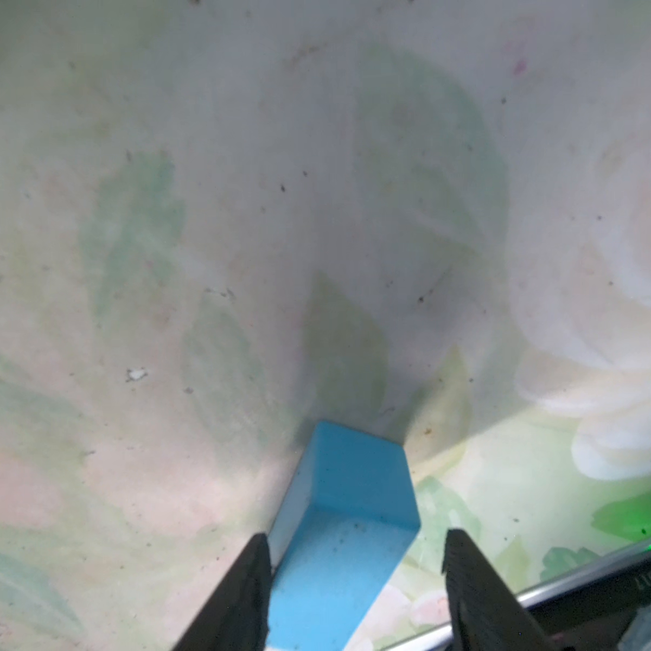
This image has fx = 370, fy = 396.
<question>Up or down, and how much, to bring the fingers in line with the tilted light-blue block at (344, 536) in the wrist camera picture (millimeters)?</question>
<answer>11 up</answer>
